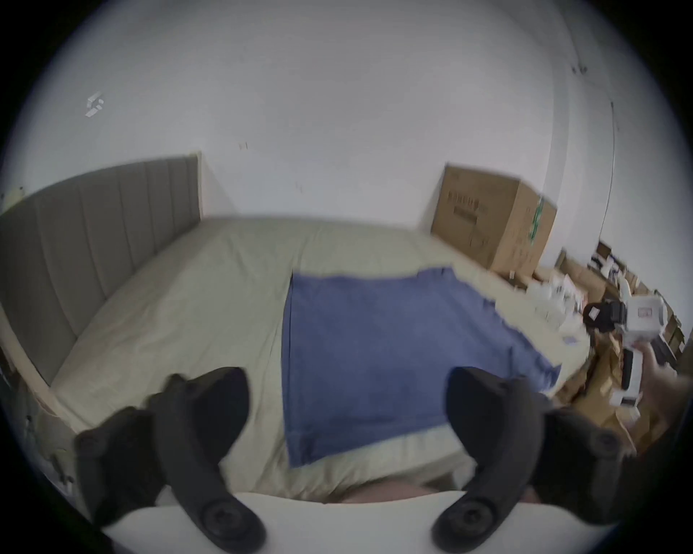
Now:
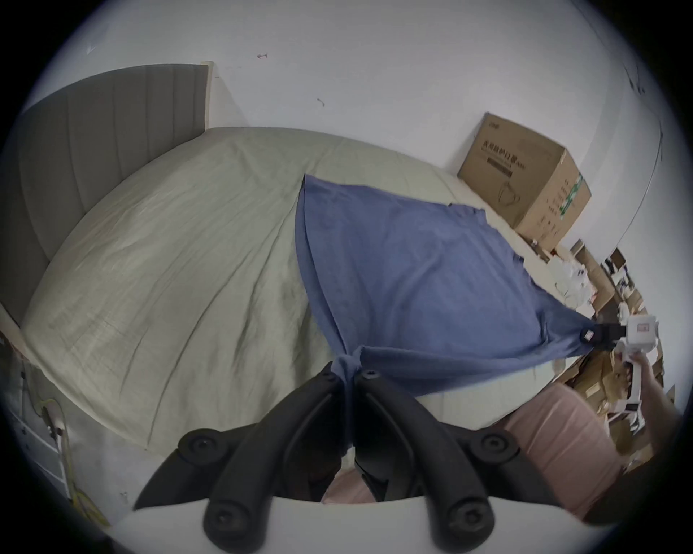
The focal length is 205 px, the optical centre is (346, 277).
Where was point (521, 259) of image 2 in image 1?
[492, 303]
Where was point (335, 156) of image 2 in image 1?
[316, 245]
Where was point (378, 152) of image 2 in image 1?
[354, 229]
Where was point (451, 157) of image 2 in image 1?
[422, 216]
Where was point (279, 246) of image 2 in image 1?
[278, 341]
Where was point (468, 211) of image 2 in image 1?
[436, 273]
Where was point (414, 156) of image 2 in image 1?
[388, 223]
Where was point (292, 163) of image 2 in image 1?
[280, 260]
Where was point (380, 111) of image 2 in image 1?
[351, 189]
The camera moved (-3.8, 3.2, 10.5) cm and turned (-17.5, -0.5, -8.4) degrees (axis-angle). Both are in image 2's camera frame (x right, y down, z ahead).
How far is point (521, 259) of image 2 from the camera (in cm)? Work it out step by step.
Match in image 1: (492, 303)
Lens distortion: too large to triangulate
Depth ≈ 49.2 cm
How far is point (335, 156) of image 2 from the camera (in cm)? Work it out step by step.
Match in image 1: (316, 245)
Lens distortion: too large to triangulate
Depth ≈ 62.4 cm
